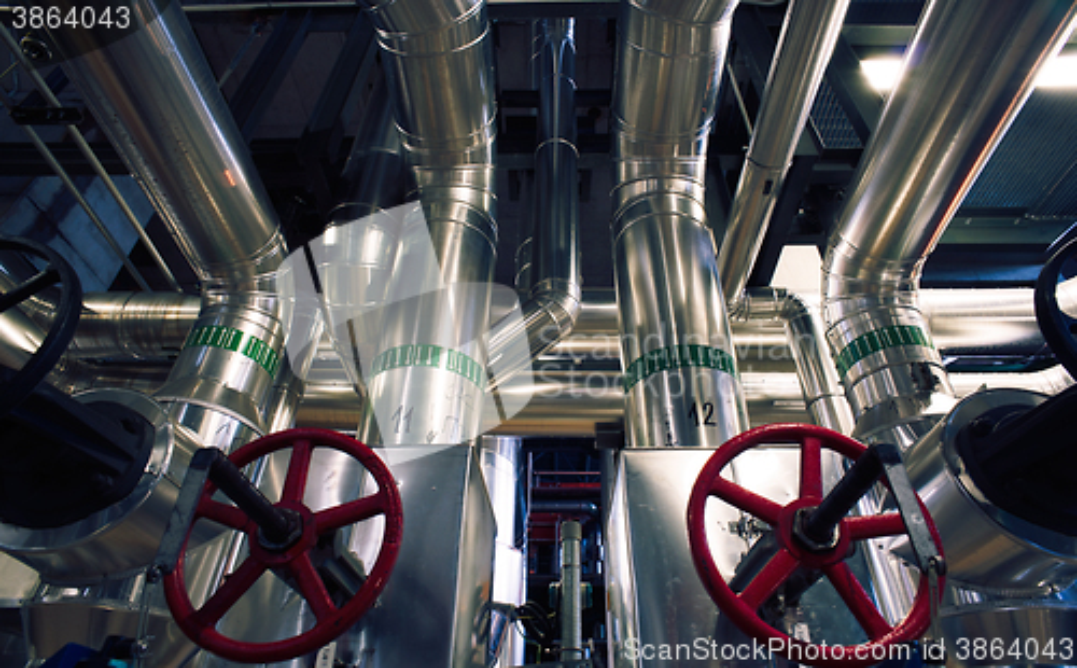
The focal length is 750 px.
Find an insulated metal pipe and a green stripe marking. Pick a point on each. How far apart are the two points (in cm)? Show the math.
Insulated metal pipe: at (550, 210), depth ≈ 355.2 cm
Green stripe marking: at (677, 363), depth ≈ 253.2 cm
Offset across the image ≈ 79.7 cm
Depth offset = 355.2 - 253.2 = 102.0 cm
Total distance = √(offset across the image² + depth offset²) = √(79.7² + 102.0²) = 129.4 cm
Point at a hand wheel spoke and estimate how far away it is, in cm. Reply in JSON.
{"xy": [858, 600], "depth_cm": 155.2}
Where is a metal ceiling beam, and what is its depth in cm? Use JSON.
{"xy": [332, 113], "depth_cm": 338.6}
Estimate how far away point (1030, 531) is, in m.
1.69
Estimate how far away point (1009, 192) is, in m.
4.70
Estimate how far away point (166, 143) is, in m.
2.49
